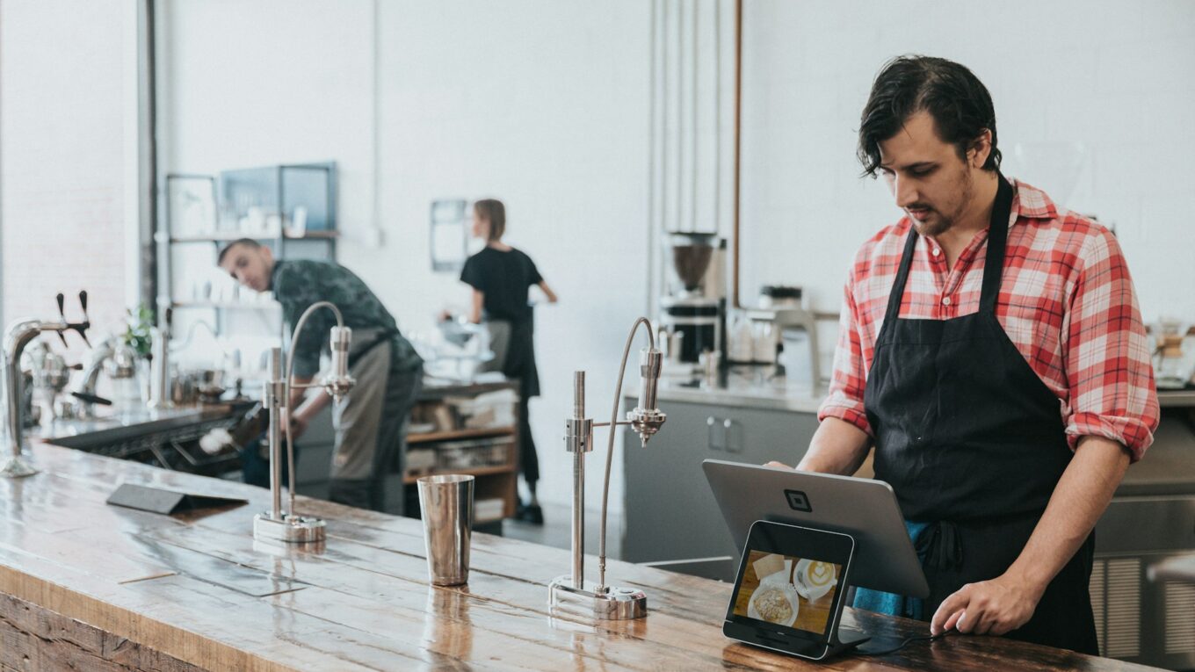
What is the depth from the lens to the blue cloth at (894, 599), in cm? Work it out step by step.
Opposite edges: (904, 521), (904, 617)
Real size across the view ≈ 16.7 cm
Size in the image = 617 - 521 = 96 px
Focal length ≈ 1130 px
Depth = focal length · real size / size in the image = 1130 · 16.7 / 96 = 196.6 cm
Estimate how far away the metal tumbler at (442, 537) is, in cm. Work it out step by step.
Opposite edges: (445, 474), (445, 587)
Real size across the view ≈ 19.3 cm
Size in the image = 587 - 474 = 113 px
Depth = focal length · real size / size in the image = 1130 · 19.3 / 113 = 193.0 cm
